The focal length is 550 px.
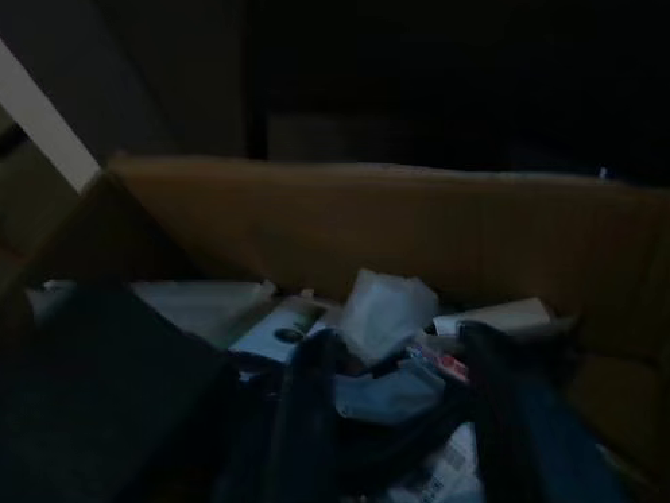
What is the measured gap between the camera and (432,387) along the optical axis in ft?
0.752

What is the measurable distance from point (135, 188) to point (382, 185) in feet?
0.561

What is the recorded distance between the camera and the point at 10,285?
1.031 feet

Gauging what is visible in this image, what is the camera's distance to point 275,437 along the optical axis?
0.077 metres

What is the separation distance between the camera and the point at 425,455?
22.1 centimetres

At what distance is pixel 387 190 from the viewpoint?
10.09 inches

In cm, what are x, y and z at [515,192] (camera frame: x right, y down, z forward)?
(7.8, -2.5, 23.3)

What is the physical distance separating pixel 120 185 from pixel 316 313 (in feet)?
0.522

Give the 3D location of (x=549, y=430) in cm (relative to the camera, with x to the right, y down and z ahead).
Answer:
(2.9, 2.4, 7.3)

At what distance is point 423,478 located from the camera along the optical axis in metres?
0.219

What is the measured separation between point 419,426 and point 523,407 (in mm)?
154

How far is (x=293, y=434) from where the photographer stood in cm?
7.7

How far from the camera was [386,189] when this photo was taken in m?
0.256

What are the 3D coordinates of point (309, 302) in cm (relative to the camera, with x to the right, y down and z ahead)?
(-1.3, 2.7, 29.0)

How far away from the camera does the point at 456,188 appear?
0.796ft
